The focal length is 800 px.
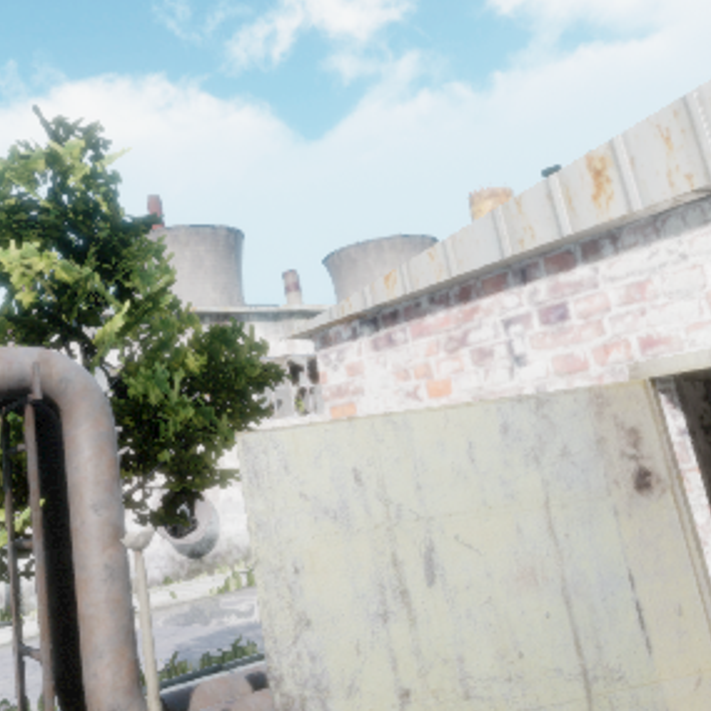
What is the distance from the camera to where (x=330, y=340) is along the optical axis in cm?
831

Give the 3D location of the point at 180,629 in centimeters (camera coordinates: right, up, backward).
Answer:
(-459, -688, -2107)

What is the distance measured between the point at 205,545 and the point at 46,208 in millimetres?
21015

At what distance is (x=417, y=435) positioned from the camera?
5.13 metres

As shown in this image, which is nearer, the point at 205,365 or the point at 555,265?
the point at 555,265

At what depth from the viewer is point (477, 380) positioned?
22.6 feet

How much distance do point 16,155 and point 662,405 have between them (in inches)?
352

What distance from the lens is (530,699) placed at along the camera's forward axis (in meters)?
5.09

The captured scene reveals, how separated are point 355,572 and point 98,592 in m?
4.60

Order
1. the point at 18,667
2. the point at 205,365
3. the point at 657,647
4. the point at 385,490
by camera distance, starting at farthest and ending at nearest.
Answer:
1. the point at 205,365
2. the point at 18,667
3. the point at 657,647
4. the point at 385,490

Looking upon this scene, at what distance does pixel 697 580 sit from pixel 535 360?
1738 mm

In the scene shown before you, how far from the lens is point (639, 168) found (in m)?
5.38

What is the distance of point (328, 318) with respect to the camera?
26.0ft

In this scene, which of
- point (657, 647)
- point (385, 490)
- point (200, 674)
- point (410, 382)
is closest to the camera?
point (385, 490)

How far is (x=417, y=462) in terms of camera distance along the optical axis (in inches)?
201

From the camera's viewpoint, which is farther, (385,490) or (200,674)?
(200,674)

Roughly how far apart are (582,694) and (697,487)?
157 centimetres

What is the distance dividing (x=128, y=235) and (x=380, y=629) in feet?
24.6

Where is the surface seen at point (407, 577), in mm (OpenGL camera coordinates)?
(256, -1247, -4965)

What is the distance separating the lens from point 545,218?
5.95 m

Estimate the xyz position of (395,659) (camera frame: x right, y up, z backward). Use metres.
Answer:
(0.17, -1.67, -4.86)

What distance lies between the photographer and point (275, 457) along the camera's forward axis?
4806 mm
